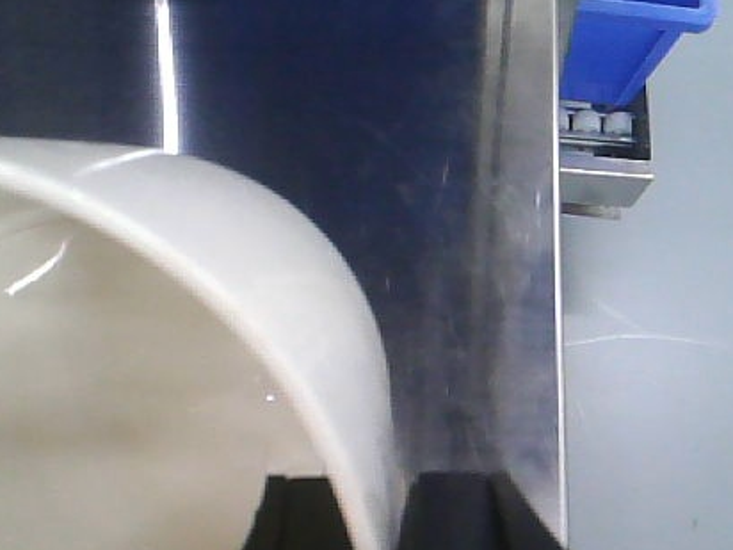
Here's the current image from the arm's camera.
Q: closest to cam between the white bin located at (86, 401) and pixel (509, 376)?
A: the white bin located at (86, 401)
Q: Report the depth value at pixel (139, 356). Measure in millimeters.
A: 173 mm
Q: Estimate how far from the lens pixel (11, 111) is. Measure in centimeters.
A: 36.2 cm
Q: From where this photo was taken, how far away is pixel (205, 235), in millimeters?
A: 101 mm
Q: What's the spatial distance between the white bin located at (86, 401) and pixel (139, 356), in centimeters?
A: 1.3 cm
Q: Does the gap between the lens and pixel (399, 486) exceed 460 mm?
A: nope
